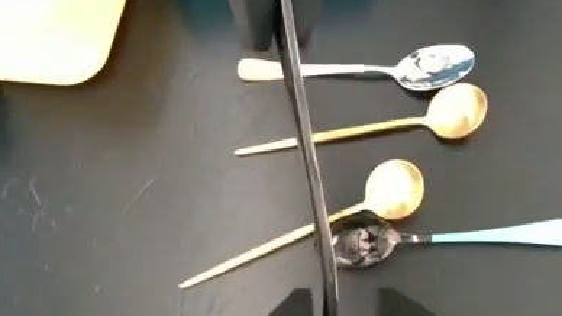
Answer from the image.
A horizontal line sweeps up the photo from the bottom edge. Which of the silver spoon at [432, 65] or the light blue handle at [512, 232] does it touch first?
the light blue handle

Suppose the image is mirrored so that its top and bottom trade places. Is the light blue handle at [512, 232] then on the right or left side?
right

Say someone nudges the light blue handle at [512, 232] straight away from the middle of the picture. Would it slide left or right?
right

Looking from the bottom of the picture upward, is the light blue handle at [512, 232] seen later than the silver spoon at [432, 65]?
no

